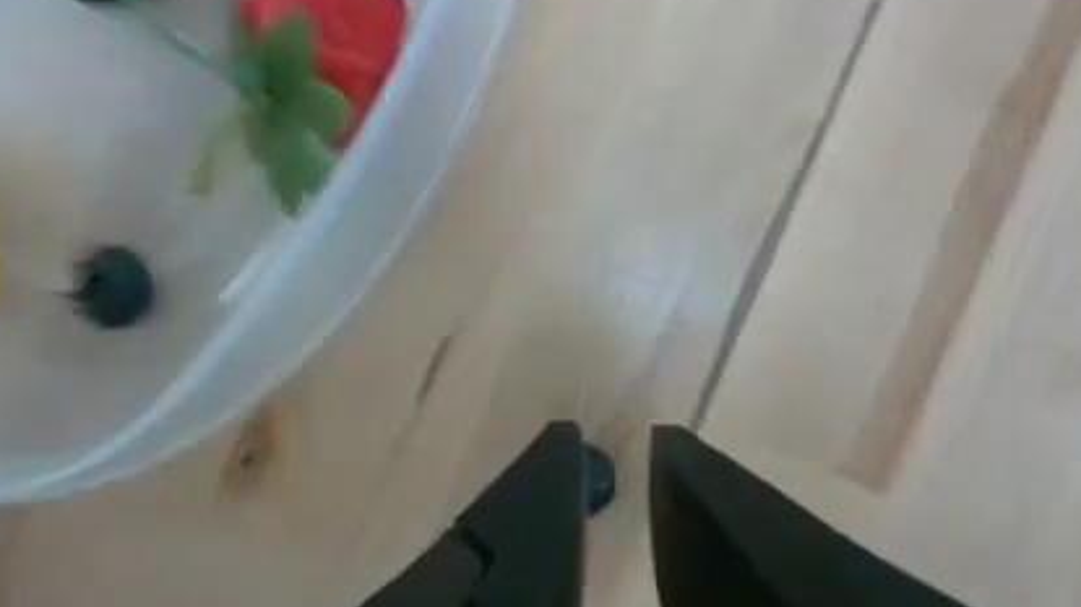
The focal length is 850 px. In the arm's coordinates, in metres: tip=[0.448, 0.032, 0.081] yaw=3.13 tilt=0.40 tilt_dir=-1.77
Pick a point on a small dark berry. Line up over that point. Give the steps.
Small dark berry: pixel (110, 293)
Spot straight below the gripper: (552, 408)
Gap right in the picture ≈ -0.101 m
Gap up in the picture ≈ 0.028 m
Picture right, in the arm's axes = (cos(yaw), sin(yaw)) = (cos(3.13), sin(3.13)) = (-1.000, 0.012)
Picture up, in the arm's axes = (-sin(yaw), cos(yaw)) = (-0.012, -1.000)
Move = gap right × picture right + gap up × picture up = -0.101 × (-1.000, 0.012) + 0.028 × (-0.012, -1.000) = (0.101, -0.029) m
Target = tip + move = (0.448, 0.032) + (0.101, -0.029) = (0.549, 0.003) m
Distance to move = √(0.101² + (-0.029)²) = 0.105 m
Lined up before the move (within 0.02 m)? 0.105 ≥ 0.02, so no
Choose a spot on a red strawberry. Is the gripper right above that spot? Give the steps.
Red strawberry: pixel (355, 3)
Spot straight below the gripper: (552, 408)
Gap right in the picture ≈ -0.043 m
Gap up in the picture ≈ 0.087 m
Picture right, in the arm's axes = (cos(yaw), sin(yaw)) = (cos(3.13), sin(3.13)) = (-1.000, 0.012)
Picture up, in the arm's axes = (-sin(yaw), cos(yaw)) = (-0.012, -1.000)
Move = gap right × picture right + gap up × picture up = -0.043 × (-1.000, 0.012) + 0.087 × (-0.012, -1.000) = (0.042, -0.088) m
Target = tip + move = (0.448, 0.032) + (0.042, -0.088) = (0.490, -0.056) m
Distance to move = √(0.042² + (-0.088)²) = 0.098 m
Lined up (within 0.02 m)? 0.098 ≥ 0.02, so no
